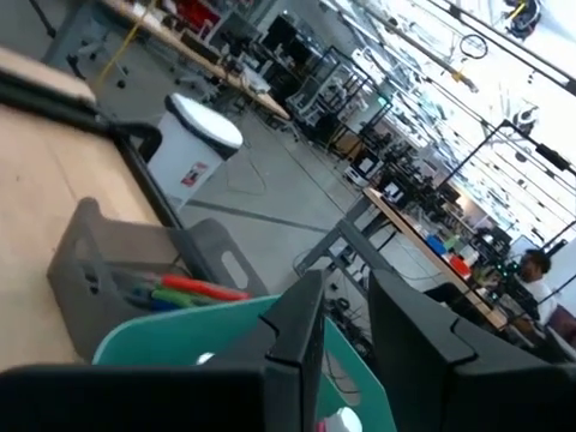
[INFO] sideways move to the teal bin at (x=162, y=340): 11.1 cm left
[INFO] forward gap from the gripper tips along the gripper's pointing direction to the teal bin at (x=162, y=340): 12.5 cm
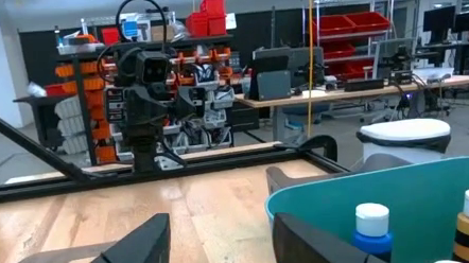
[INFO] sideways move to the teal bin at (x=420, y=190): 23.2 cm right
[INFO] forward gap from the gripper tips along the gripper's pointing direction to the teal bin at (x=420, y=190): 22.8 cm
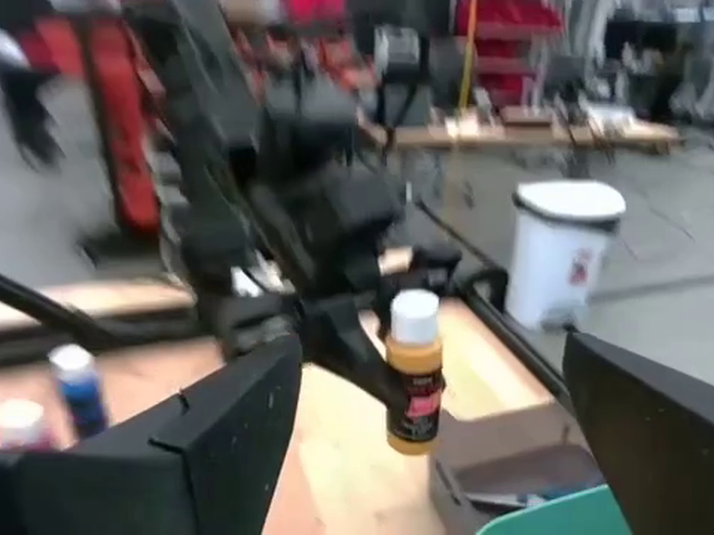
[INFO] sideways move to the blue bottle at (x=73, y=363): 29.3 cm left
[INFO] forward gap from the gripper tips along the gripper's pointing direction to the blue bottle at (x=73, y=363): 27.6 cm
